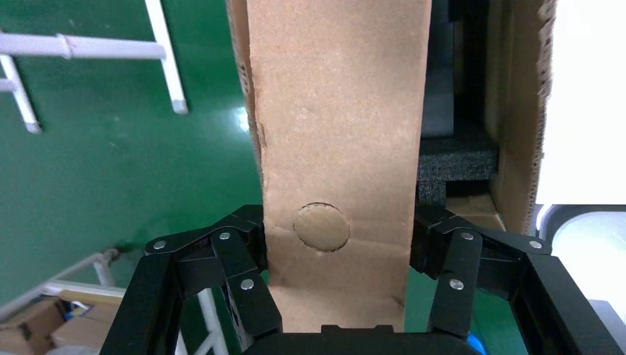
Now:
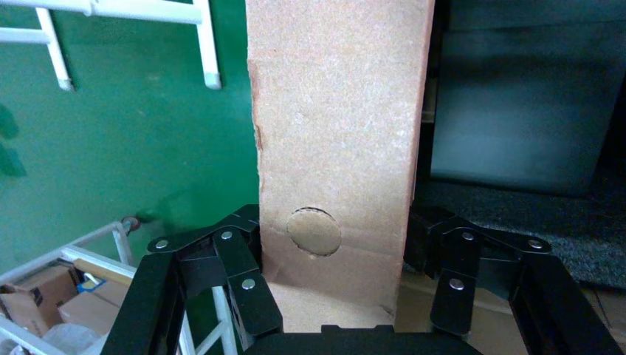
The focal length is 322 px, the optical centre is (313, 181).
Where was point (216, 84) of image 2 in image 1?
[184, 109]
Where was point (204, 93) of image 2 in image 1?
[171, 120]
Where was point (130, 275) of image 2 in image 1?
[120, 295]
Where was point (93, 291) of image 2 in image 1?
[83, 315]
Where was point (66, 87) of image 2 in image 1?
[35, 130]
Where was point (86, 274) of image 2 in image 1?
[74, 302]
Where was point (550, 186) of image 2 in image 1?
[425, 136]
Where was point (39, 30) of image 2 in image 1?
[5, 79]
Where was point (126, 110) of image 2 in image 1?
[97, 144]
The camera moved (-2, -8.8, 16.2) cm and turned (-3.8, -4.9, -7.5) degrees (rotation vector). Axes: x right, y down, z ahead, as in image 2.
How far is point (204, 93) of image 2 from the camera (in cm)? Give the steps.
In image 1: (171, 120)
Lens distortion: small
Corrected for the turn = (171, 120) rotated by (3.8, 4.9, 7.5) degrees = (211, 84)
Disparity in y = 84 - 93 = -9 px, too small to triangulate
Estimated depth ≈ 127.8 cm
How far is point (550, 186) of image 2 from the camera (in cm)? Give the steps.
In image 1: (425, 136)
Lens distortion: small
Corrected for the turn = (425, 136) rotated by (3.8, 4.9, 7.5) degrees = (465, 130)
Disparity in x = 465 - 550 = -85 px
Pixels from centre = 465 - 313 = 152 px
Depth = (focal length * move right - pixels from centre * move ahead) / disparity = (322 * (-2) - 152 * 16.2) / (-85) = (-644 - 2462.4) / (-85) = -3106.4 / (-85) = 36.5 cm
